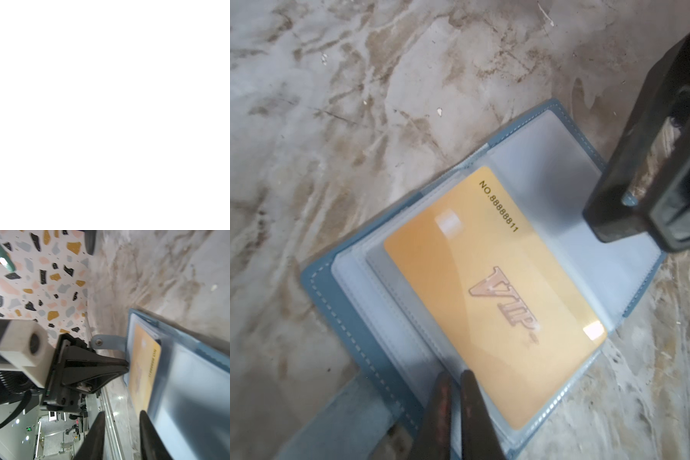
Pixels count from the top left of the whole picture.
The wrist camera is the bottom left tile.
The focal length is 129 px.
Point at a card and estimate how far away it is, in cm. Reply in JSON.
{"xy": [142, 368], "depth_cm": 12.7}
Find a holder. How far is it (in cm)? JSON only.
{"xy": [219, 389], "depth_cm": 6.6}
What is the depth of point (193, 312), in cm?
8.5
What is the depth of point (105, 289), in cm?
27.7
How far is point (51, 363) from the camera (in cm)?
17.2
